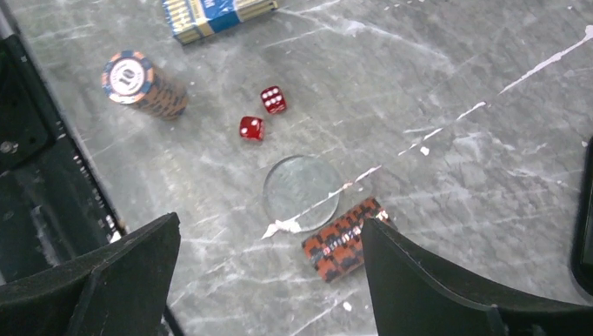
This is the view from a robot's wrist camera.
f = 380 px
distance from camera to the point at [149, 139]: 34cm
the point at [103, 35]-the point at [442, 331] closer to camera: The point at [442, 331]
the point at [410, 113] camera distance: 32cm
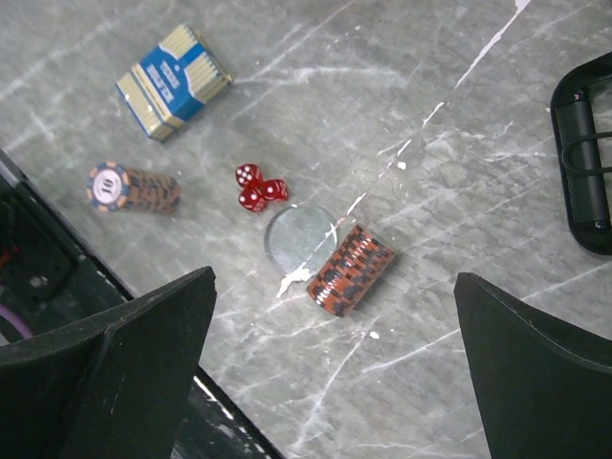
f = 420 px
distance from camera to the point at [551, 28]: 31cm
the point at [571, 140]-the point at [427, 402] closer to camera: The point at [571, 140]
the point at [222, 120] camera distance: 39cm
